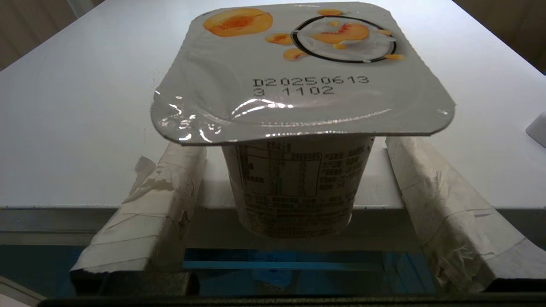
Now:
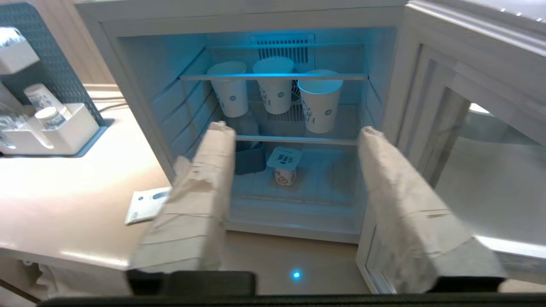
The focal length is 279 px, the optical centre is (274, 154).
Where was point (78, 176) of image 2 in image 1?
out of view
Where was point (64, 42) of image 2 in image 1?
out of view
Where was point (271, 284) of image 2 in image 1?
out of view
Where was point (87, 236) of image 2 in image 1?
out of view
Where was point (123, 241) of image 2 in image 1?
out of view
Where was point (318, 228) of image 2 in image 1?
out of view
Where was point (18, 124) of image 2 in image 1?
out of view
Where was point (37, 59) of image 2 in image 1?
out of view
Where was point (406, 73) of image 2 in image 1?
out of view
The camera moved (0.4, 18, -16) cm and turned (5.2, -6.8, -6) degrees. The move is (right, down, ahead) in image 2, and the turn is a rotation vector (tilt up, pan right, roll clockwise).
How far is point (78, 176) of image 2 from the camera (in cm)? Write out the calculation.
Match in image 1: out of view, so can't triangulate
Depth by eye ~ 79.3 cm
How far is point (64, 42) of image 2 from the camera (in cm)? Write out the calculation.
Match in image 1: out of view, so can't triangulate
Depth by eye ~ 102.6 cm
